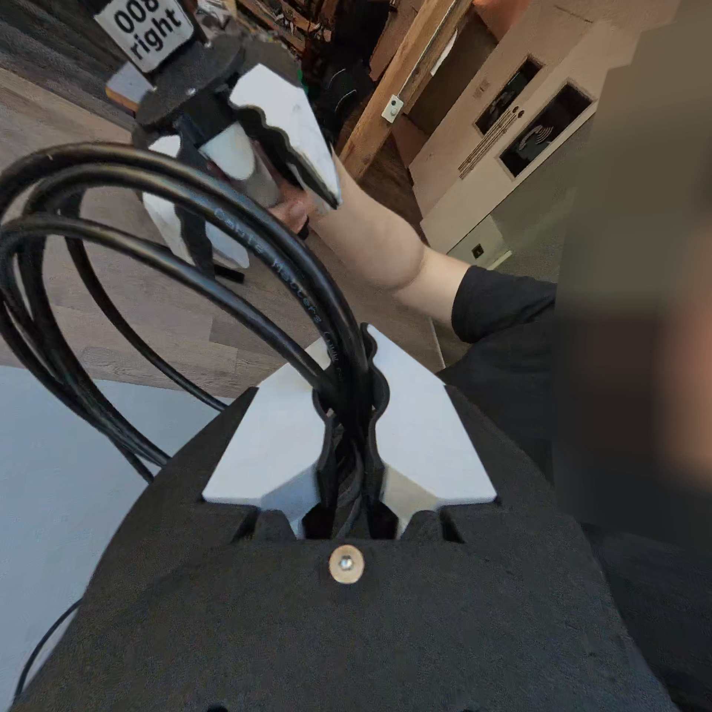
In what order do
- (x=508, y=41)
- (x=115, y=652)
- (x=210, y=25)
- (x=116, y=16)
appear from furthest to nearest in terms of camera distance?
(x=508, y=41) > (x=210, y=25) > (x=116, y=16) > (x=115, y=652)

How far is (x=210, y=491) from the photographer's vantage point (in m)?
0.07

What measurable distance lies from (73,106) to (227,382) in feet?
6.65

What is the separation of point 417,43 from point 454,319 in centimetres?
214.3

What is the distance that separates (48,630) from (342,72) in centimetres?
363.5

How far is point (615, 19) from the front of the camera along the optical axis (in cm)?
272.4

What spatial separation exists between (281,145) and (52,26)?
11.932 feet

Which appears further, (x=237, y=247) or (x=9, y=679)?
(x=9, y=679)

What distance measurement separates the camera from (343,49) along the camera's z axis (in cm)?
259.4

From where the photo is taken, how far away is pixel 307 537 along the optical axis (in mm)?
105

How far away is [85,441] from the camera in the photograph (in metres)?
0.54

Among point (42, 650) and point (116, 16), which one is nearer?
point (116, 16)

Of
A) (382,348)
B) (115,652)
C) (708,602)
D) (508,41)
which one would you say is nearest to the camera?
(115,652)

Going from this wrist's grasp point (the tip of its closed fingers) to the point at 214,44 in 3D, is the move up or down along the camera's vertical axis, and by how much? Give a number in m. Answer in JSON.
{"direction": "up", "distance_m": 0.161}

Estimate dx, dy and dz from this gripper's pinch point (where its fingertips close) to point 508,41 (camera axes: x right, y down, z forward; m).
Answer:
(1.996, -4.096, 3.754)

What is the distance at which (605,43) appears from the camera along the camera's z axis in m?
2.70

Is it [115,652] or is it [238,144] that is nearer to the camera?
[115,652]

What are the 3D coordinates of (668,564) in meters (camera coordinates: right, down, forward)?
(0.261, 0.175, 0.250)

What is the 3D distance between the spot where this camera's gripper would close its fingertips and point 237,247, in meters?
0.09

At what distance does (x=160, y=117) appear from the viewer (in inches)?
6.26

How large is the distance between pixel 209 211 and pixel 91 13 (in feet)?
0.56

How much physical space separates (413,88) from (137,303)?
205.1cm

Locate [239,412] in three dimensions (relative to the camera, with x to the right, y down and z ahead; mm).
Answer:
(-34, 16, 86)

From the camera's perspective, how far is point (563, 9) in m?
3.27

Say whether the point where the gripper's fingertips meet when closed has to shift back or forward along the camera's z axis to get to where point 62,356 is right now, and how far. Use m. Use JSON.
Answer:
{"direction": "back", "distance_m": 0.034}

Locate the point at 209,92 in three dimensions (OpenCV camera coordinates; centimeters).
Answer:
(-7.7, -13.8, 15.7)

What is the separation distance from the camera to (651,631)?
0.809 ft
